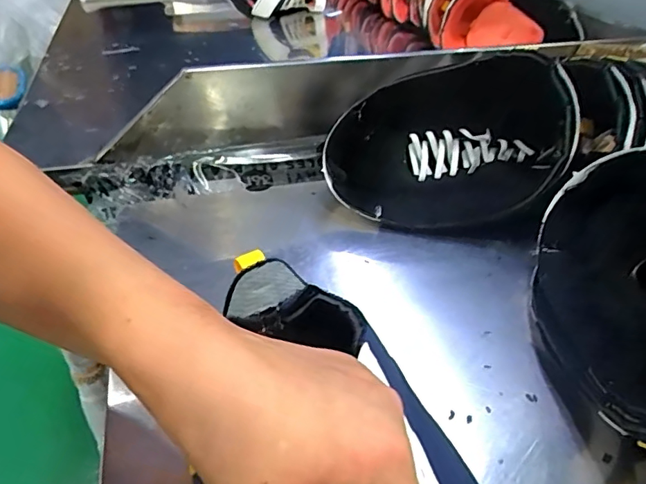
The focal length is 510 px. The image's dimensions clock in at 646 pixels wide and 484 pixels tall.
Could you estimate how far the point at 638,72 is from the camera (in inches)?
18.05

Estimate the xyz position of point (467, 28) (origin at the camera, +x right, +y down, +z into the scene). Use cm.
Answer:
(24.8, -36.9, 87.3)

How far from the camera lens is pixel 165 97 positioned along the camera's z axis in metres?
0.50

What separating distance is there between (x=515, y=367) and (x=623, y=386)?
0.07 meters

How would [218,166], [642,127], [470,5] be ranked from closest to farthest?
1. [642,127]
2. [218,166]
3. [470,5]

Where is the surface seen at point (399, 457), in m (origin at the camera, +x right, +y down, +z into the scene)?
(0.026, 0.074, 0.175)

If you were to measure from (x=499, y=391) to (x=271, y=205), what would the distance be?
289 millimetres

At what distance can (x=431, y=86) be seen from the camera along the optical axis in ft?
1.61

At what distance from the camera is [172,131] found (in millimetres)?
537

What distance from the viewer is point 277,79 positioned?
0.54 m

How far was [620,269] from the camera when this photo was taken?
37.4cm

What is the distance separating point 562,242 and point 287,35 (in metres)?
0.92

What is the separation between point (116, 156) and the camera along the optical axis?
0.53m

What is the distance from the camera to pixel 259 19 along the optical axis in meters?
1.10

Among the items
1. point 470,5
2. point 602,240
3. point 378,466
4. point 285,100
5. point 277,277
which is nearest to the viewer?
point 378,466

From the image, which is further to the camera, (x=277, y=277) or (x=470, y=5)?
(x=470, y=5)

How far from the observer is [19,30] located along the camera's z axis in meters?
1.79

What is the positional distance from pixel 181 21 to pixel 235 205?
120.6cm

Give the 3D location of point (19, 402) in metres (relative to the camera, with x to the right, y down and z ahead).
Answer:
(-0.551, 0.292, 0.919)

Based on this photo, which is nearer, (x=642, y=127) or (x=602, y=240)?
(x=602, y=240)

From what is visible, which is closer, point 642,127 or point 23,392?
point 642,127

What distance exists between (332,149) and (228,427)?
14.37 inches

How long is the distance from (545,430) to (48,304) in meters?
0.29
